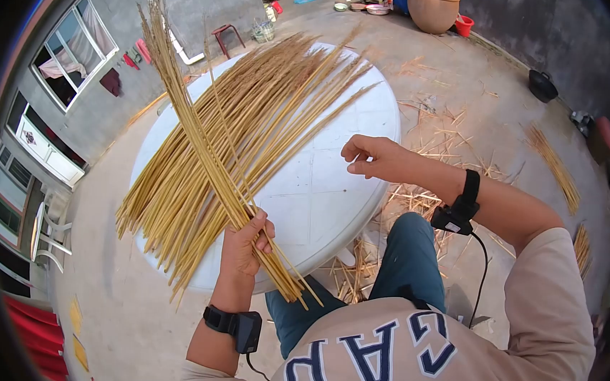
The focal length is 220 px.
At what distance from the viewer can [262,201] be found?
1.435 ft

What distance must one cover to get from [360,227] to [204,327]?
326 mm

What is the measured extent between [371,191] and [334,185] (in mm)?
72

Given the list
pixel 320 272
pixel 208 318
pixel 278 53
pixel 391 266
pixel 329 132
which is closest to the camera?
pixel 208 318

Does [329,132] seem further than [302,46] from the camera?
No

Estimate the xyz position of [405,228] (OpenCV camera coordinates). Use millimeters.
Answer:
(278, 107, 565)

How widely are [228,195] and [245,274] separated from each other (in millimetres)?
123

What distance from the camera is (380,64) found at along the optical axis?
165.5 centimetres

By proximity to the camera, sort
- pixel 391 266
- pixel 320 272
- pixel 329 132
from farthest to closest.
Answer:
1. pixel 320 272
2. pixel 391 266
3. pixel 329 132

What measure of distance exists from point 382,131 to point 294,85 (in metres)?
0.274

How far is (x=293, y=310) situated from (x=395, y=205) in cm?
82.6

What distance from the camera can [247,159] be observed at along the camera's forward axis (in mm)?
478

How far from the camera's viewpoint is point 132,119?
237.1cm

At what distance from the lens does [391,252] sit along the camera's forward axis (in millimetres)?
556

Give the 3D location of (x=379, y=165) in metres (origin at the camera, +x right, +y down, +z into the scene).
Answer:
(0.102, -0.034, 0.289)

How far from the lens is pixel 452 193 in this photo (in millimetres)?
246

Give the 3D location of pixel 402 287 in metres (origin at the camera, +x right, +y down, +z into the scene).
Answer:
(0.226, 0.231, 0.444)

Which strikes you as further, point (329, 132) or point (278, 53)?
point (278, 53)

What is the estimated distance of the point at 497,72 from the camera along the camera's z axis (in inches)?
53.58

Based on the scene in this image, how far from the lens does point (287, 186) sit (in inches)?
17.33

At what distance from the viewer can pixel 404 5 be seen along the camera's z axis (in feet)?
6.194

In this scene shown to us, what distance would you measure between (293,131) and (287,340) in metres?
0.496

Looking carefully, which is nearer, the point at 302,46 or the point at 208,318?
the point at 208,318
